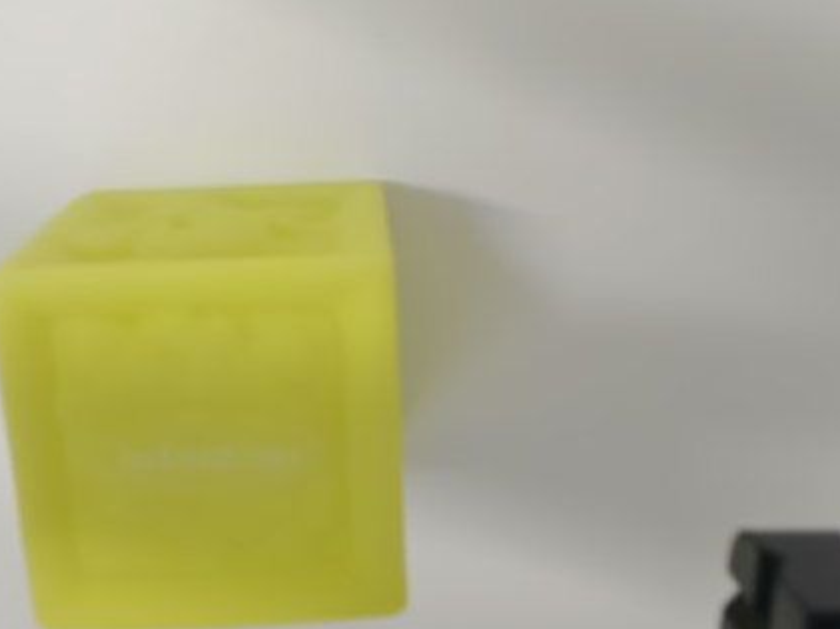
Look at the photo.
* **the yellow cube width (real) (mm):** 55
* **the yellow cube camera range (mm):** 139
